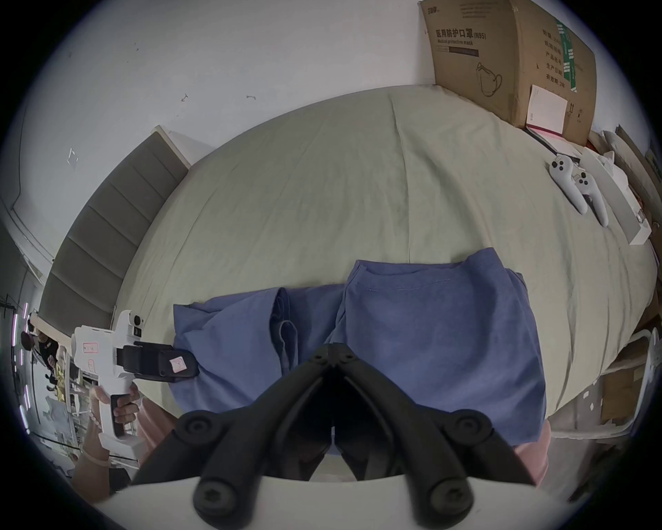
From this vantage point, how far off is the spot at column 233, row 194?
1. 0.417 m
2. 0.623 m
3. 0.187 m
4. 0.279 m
1
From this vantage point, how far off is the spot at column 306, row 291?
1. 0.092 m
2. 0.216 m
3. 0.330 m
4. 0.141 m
2
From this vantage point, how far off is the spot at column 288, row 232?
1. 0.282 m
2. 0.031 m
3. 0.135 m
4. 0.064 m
1
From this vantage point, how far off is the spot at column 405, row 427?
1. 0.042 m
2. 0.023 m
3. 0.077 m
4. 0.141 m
1
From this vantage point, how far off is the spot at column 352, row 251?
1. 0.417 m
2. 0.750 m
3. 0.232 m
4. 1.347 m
3
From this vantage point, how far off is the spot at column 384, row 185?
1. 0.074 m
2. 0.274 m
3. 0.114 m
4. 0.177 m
2
